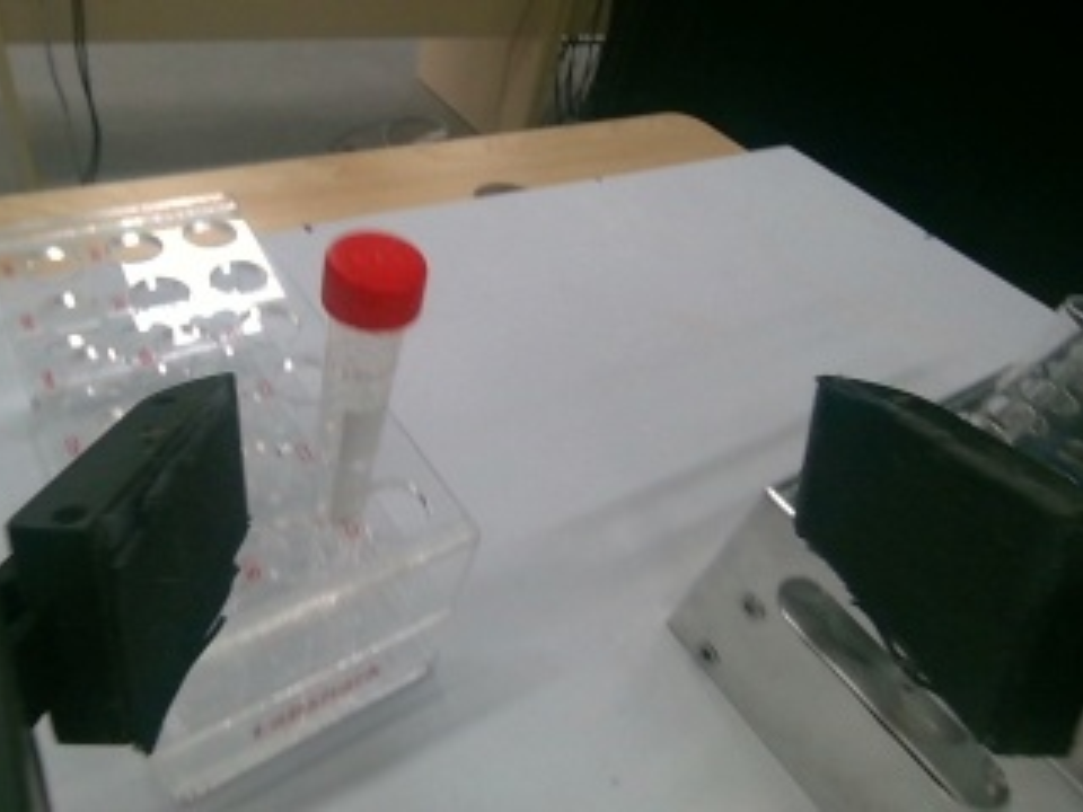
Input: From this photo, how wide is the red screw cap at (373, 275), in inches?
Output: I'd say 0.8 in.
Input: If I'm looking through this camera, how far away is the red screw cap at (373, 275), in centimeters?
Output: About 14.3 cm.
